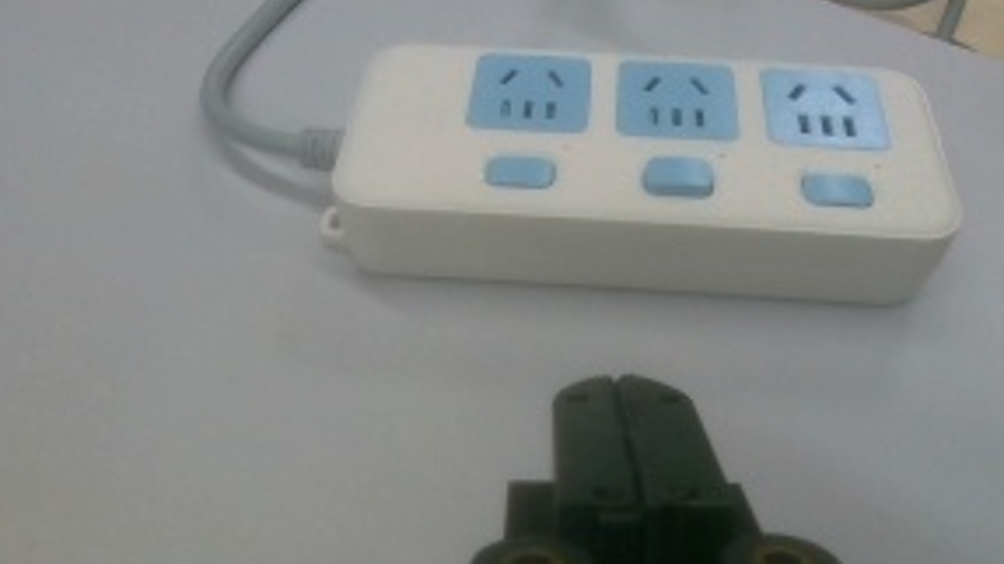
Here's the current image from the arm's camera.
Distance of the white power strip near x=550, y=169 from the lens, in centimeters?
20.1 cm.
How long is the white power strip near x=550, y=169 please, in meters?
0.163 m.
